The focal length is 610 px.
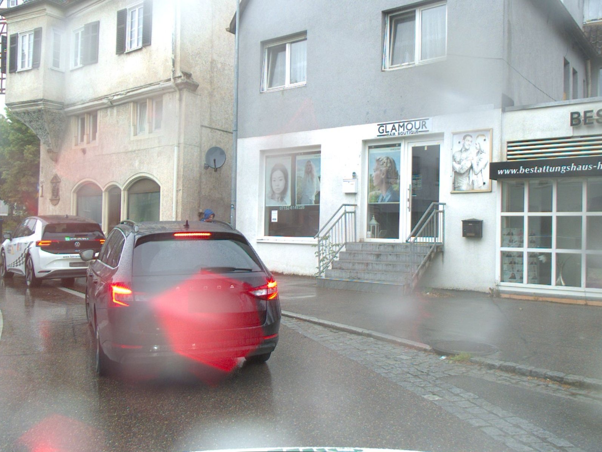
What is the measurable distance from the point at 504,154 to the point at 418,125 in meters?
2.08

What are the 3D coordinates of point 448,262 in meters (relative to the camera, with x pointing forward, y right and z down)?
(13.35, 3.22, 0.77)

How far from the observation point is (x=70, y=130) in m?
23.8

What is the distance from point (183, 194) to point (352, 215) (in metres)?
6.53

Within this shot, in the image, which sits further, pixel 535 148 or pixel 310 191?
pixel 310 191

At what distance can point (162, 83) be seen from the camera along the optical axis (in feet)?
63.9

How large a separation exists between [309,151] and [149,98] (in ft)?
24.0

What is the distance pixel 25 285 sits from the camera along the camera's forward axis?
12916mm

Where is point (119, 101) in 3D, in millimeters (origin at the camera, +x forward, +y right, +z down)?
(21316, -6414, -4202)

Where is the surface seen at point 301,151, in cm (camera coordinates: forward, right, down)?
(1611, 3, -189)

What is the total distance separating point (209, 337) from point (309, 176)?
1090 centimetres

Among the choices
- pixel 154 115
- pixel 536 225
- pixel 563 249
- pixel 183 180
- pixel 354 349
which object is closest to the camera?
pixel 354 349

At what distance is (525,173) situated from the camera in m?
11.9

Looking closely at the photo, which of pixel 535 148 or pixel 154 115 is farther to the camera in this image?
pixel 154 115

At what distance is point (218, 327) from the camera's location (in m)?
5.38

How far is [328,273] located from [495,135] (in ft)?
14.8

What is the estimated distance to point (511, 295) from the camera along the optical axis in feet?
39.8

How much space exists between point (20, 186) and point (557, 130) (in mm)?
30041

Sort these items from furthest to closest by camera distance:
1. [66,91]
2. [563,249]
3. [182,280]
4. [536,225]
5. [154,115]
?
[66,91]
[154,115]
[536,225]
[563,249]
[182,280]

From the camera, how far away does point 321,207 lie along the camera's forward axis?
50.6ft

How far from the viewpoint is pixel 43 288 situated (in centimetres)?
1302

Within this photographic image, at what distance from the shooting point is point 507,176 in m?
12.1

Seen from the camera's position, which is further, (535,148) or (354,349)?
(535,148)
